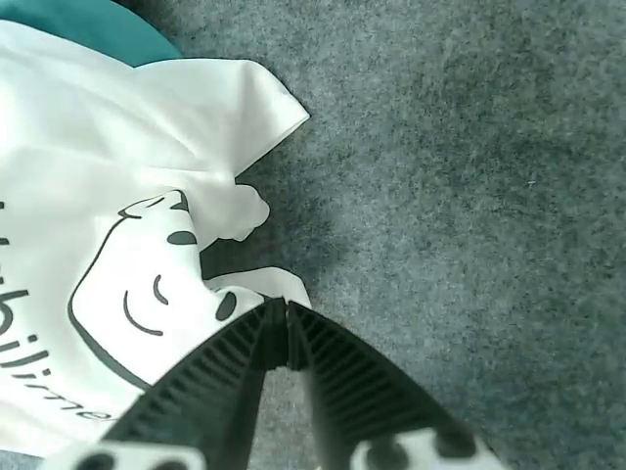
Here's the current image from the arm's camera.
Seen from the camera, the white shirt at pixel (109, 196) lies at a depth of 18 cm.
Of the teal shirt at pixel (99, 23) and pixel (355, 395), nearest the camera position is pixel (355, 395).
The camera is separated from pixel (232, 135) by 21 cm.
